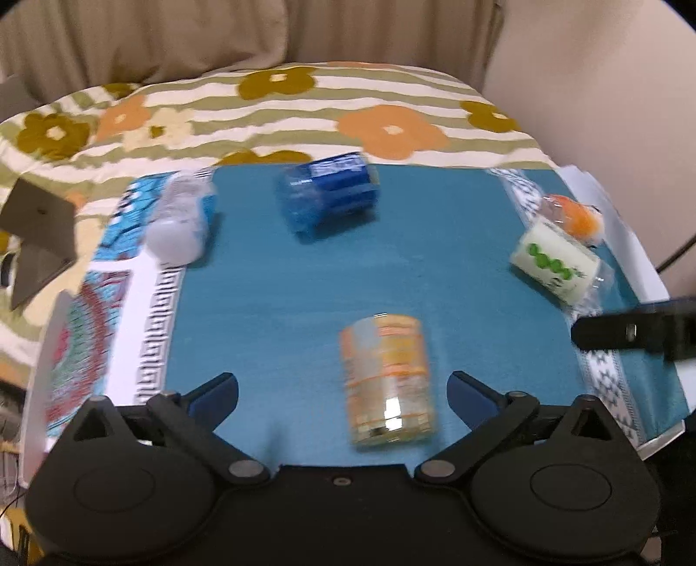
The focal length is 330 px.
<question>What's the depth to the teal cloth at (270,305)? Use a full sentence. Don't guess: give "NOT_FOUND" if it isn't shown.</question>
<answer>In camera coordinates, the teal cloth at (270,305) has a depth of 282 mm.</answer>
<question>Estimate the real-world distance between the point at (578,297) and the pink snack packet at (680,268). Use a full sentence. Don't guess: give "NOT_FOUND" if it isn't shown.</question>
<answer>NOT_FOUND</answer>
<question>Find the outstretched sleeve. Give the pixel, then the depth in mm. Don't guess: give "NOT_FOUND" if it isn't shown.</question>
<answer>NOT_FOUND</answer>
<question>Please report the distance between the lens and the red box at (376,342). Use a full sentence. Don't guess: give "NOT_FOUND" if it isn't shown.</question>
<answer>NOT_FOUND</answer>
